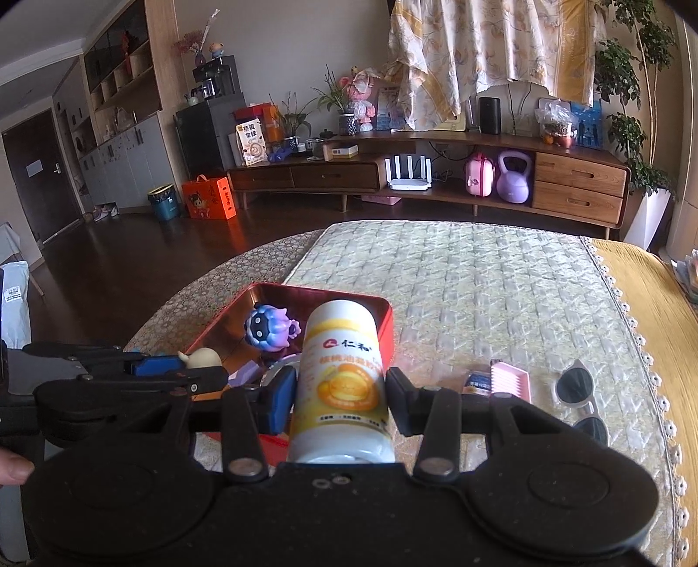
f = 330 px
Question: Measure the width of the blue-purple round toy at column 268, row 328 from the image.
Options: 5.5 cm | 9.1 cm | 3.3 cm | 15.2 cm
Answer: 5.5 cm

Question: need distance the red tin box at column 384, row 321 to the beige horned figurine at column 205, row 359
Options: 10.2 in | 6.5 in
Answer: 6.5 in

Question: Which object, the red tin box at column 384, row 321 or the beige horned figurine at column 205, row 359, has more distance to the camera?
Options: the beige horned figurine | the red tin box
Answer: the red tin box

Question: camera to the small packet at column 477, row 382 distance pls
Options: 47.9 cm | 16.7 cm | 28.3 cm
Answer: 28.3 cm

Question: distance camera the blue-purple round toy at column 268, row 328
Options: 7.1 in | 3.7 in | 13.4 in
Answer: 13.4 in

